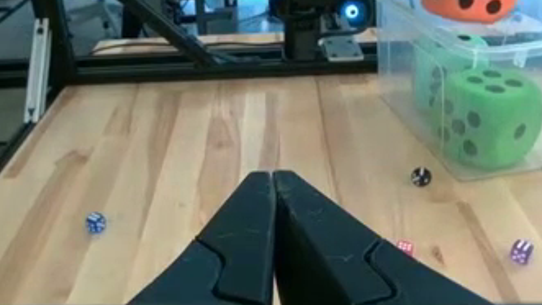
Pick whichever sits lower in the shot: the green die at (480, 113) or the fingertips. The fingertips
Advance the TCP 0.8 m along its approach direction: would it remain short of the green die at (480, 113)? Nope
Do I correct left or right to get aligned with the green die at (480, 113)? right
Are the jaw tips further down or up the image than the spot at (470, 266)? Up
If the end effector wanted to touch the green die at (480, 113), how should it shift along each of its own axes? Right 0.223 m; down 0.124 m; forward 0.369 m
